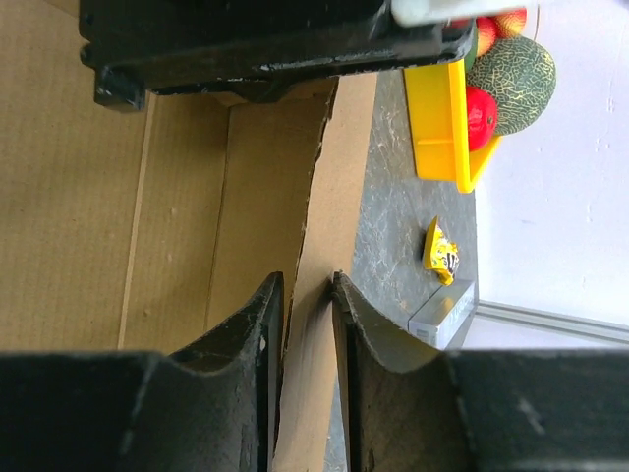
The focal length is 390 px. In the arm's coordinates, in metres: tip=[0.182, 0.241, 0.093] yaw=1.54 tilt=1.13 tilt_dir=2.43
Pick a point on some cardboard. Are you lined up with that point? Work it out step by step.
Cardboard: pixel (144, 221)
Going straight down, the gripper lands at: (306, 283)
Gap right in the image ≈ -0.019 m
Gap up in the image ≈ 0.022 m
Image right, in the arm's axes = (cos(yaw), sin(yaw)) = (cos(1.54), sin(1.54)) = (0.031, 1.000)
Image up, in the arm's axes = (-sin(yaw), cos(yaw)) = (-1.000, 0.031)
Move = gap right × image right + gap up × image up = -0.019 × (0.031, 1.000) + 0.022 × (-1.000, 0.031) = (-0.023, -0.018) m
Goal = tip + move = (0.182, 0.241) + (-0.023, -0.018) = (0.159, 0.223) m
Distance to move = √((-0.023)² + (-0.018)²) = 0.029 m
Lined up (within 0.02 m)? 0.029 ≥ 0.02, so no
